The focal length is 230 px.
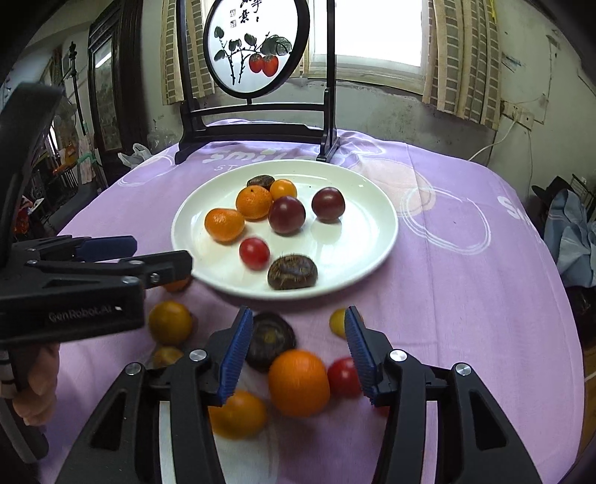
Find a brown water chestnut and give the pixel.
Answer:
[292,271]

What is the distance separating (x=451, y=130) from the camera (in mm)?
732

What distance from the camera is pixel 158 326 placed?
0.149m

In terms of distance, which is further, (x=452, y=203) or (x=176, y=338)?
(x=452, y=203)

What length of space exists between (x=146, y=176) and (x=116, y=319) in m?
0.462

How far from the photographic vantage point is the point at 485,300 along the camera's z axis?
0.592 feet

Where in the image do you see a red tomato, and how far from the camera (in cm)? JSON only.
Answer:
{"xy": [254, 253], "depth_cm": 20.2}

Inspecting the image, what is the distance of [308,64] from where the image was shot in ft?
2.515

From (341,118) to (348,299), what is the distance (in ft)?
3.171

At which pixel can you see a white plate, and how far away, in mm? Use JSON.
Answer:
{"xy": [372, 208], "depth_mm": 271}

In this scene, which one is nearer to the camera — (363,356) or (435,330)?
(363,356)

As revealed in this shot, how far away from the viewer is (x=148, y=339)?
0.168 metres

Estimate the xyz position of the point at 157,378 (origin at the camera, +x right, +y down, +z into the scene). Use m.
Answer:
(-0.054, 0.047, 0.065)

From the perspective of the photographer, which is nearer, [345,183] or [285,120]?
[345,183]

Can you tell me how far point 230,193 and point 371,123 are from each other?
856mm

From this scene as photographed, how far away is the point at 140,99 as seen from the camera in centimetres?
98.8

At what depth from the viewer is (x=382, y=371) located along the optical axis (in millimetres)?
72

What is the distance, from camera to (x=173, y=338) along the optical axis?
15.2 cm

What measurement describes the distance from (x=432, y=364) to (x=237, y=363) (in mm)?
156

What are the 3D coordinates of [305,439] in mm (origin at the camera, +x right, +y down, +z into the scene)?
(4, 127, 118)

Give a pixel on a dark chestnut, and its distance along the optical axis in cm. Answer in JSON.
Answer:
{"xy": [269, 337], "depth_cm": 15.7}
